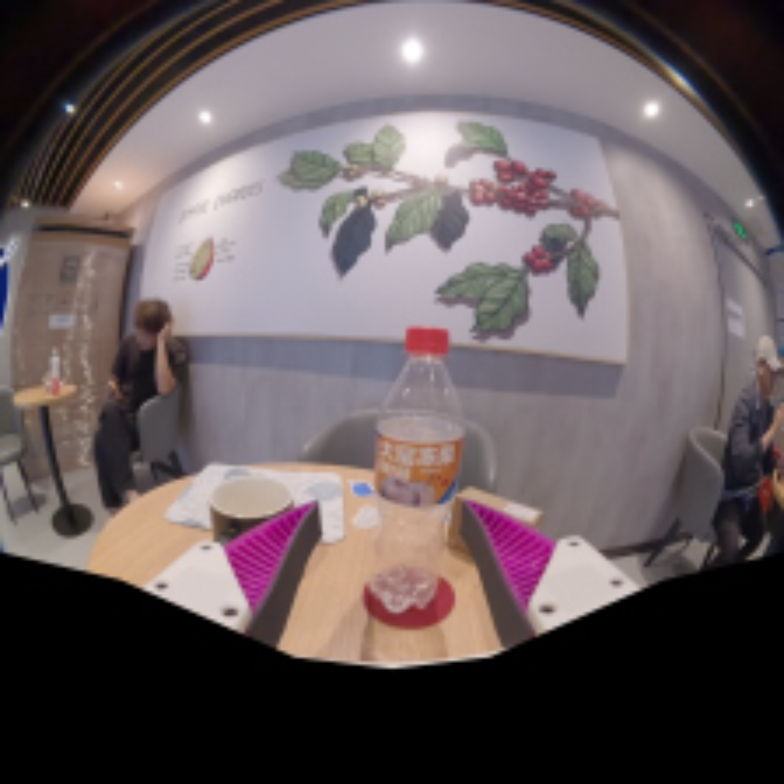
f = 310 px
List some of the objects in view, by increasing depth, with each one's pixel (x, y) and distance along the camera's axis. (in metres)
1. plastic bottle with red cap: [421, 425]; 0.188 m
2. small round wooden table: [330, 621]; 0.210 m
3. cup: [236, 505]; 0.232 m
4. red round coaster: [442, 603]; 0.241 m
5. white printed paper: [194, 505]; 0.351 m
6. gray chair: [348, 442]; 1.084 m
7. botanical wall picture: [369, 197]; 1.152 m
8. gray chair: [159, 418]; 1.366 m

